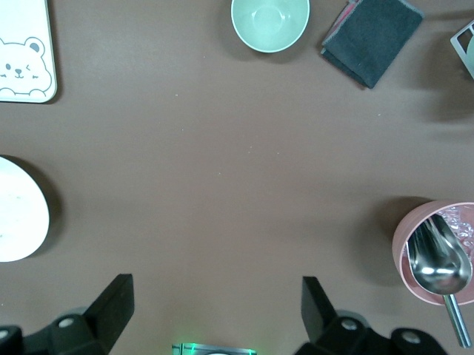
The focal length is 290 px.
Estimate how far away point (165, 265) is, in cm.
60.2
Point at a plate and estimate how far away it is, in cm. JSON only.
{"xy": [24, 207], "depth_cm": 57.3}
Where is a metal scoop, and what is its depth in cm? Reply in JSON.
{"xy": [440, 264], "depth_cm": 50.6}
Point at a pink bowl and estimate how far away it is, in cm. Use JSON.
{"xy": [426, 210], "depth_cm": 48.4}
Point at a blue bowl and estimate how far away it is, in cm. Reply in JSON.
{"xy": [269, 26], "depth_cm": 47.2}
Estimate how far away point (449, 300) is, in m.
0.49
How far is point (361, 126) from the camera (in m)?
0.52
